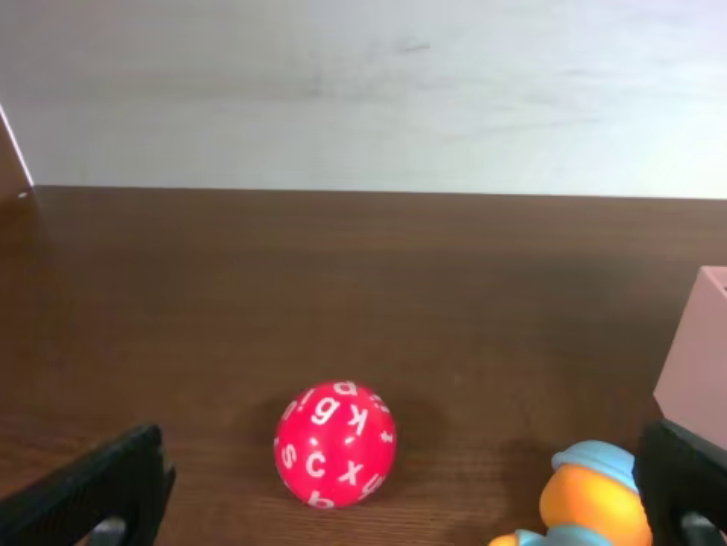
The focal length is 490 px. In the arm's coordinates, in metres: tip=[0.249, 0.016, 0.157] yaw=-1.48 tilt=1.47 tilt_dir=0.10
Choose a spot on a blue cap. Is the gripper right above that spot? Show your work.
Blue cap: at (592, 454)
Going straight down, the gripper lands: below the picture
Error right in the picture ≈ 0.090 m
Error up in the picture ≈ 0.092 m
Picture right, in the arm's axes = (cos(yaw), sin(yaw)) = (cos(-1.48), sin(-1.48)) = (0.091, -0.996)
Picture up, in the arm's axes = (-sin(yaw), cos(yaw)) = (0.996, 0.091)
Move = error right × picture right + error up × picture up = 0.090 × (0.091, -0.996) + 0.092 × (0.996, 0.091) = (0.100, -0.081) m
New position = tip + move = (0.249, 0.016) + (0.100, -0.081) = (0.349, -0.065) m
Distance to move = √(0.100² + (-0.081)²) = 0.129 m
Lined up (within 0.02 m)? 0.129 ≥ 0.02, so no
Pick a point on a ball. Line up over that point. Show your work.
Ball: at (336, 426)
Going straight down, the gripper lands: below the picture
Error right in the picture ≈ -0.034 m
Error up in the picture ≈ 0.100 m
Picture right, in the arm's axes = (cos(yaw), sin(yaw)) = (cos(-1.48), sin(-1.48)) = (0.091, -0.996)
Picture up, in the arm's axes = (-sin(yaw), cos(yaw)) = (0.996, 0.091)
Move = error right × picture right + error up × picture up = -0.034 × (0.091, -0.996) + 0.100 × (0.996, 0.091) = (0.097, 0.043) m
New position = tip + move = (0.249, 0.016) + (0.097, 0.043) = (0.346, 0.059) m
Distance to move = √(0.097² + 0.043²) = 0.106 m
Lined up to begin with (within 0.02 m)? 0.106 ≥ 0.02, so no
